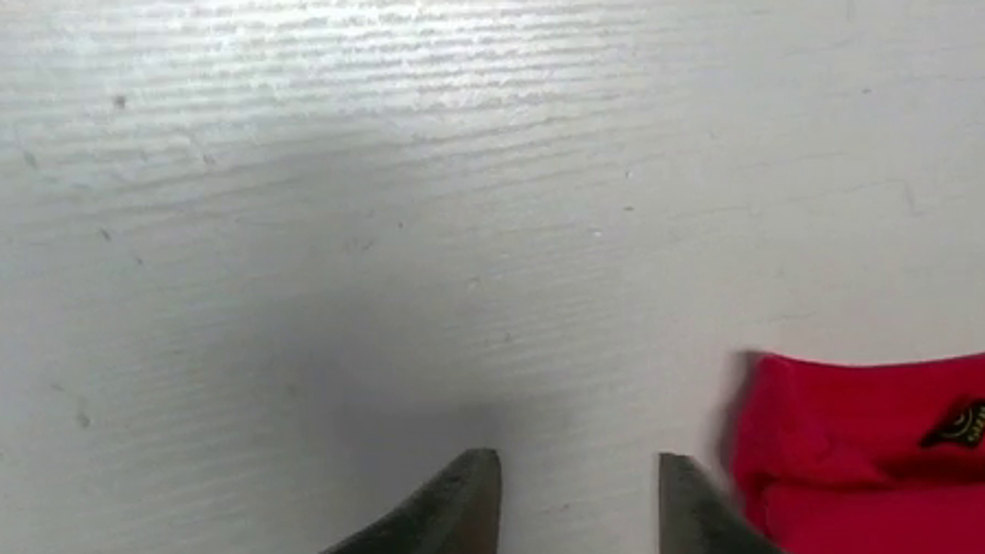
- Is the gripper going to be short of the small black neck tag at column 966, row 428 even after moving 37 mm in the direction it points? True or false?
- true
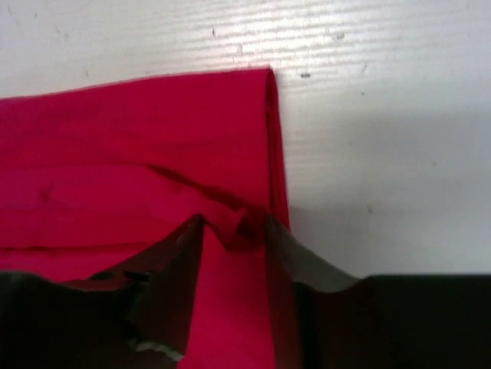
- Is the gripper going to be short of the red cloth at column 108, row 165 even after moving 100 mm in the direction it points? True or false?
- false
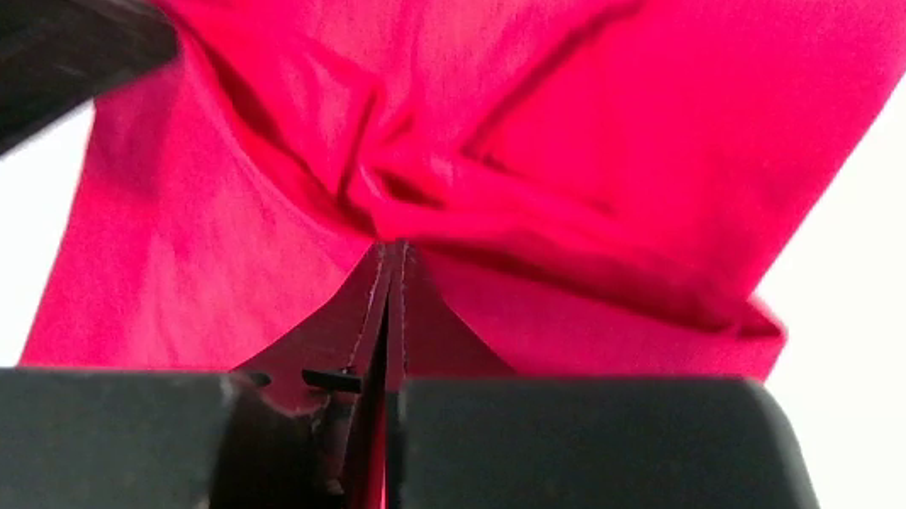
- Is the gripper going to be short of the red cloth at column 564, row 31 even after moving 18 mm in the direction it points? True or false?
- true
